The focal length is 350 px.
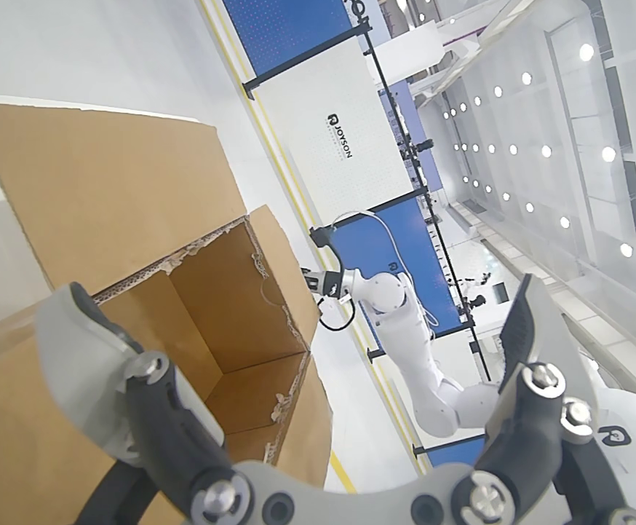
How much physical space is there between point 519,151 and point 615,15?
2.931 m

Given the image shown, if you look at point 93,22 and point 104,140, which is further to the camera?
point 93,22

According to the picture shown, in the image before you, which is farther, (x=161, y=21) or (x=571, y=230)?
(x=571, y=230)

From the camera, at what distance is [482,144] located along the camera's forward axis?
7.348 m

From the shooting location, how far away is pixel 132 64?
1.715 metres

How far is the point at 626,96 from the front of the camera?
4.274 meters

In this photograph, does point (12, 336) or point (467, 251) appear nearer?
point (12, 336)

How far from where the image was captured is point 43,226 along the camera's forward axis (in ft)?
0.678

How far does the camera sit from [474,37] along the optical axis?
237.67 inches

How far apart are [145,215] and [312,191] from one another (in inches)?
117.74

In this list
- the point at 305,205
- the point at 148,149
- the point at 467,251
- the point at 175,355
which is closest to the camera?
the point at 148,149

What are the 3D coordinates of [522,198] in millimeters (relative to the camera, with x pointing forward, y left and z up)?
(7167, -4467, 1408)

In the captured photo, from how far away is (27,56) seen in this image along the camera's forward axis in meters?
1.176

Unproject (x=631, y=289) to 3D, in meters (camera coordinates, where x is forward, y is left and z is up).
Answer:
(5.138, -5.194, -0.445)

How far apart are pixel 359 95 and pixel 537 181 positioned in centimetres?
557.4

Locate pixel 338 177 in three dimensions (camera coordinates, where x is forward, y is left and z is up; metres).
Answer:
(3.101, -0.184, 0.754)

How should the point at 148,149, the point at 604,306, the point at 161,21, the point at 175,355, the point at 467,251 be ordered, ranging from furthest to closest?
the point at 467,251 > the point at 604,306 > the point at 161,21 > the point at 175,355 > the point at 148,149

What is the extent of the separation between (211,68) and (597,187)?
6.058 m

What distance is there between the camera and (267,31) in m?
2.845

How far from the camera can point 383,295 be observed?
70.2 centimetres

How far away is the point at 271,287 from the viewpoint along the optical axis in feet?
1.717

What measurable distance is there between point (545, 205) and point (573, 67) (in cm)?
260.7

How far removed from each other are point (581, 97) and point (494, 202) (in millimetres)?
2922
